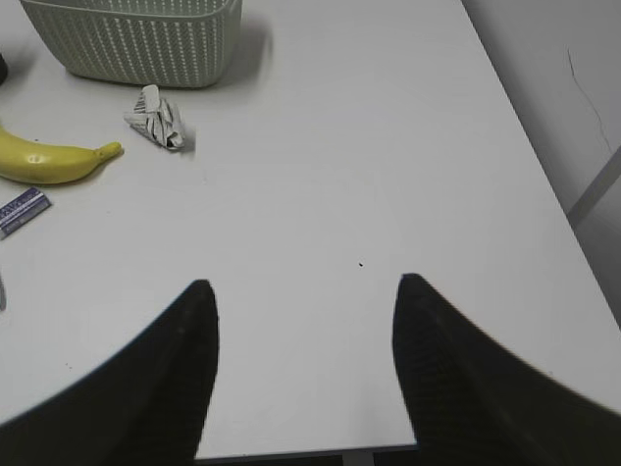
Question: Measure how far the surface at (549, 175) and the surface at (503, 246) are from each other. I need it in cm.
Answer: 15 centimeters

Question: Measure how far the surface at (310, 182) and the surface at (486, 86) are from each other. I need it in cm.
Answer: 24 centimeters

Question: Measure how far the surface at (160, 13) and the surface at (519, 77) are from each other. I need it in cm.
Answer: 42 centimeters

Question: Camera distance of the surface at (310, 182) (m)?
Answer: 0.43 meters

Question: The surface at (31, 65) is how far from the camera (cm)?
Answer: 52 centimeters

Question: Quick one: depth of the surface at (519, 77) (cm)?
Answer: 55 centimeters

